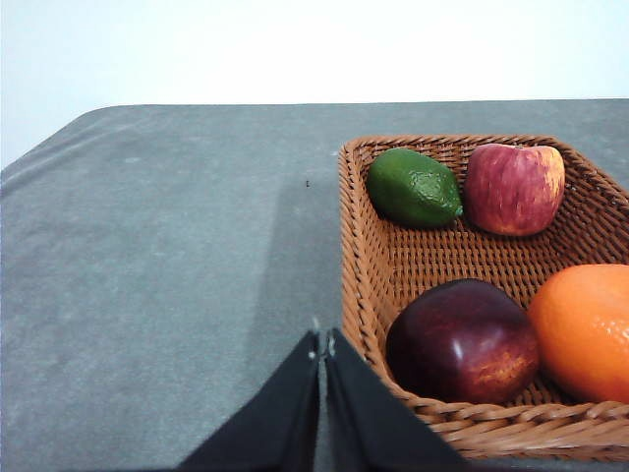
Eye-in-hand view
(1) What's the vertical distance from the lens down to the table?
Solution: The camera is at 20.8 centimetres.
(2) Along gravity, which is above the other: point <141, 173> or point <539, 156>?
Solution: Point <539, 156> is higher.
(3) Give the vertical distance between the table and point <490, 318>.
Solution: It's 6.8 centimetres up.
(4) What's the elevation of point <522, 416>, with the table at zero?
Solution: It's 6.5 centimetres up.
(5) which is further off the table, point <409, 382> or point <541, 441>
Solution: It's point <541, 441>.
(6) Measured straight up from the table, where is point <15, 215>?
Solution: Its height is 0.0 centimetres.
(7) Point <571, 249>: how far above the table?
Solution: Its height is 1.9 centimetres.
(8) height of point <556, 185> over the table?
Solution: It's 6.1 centimetres up.
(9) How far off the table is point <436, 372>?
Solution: Its height is 5.2 centimetres.
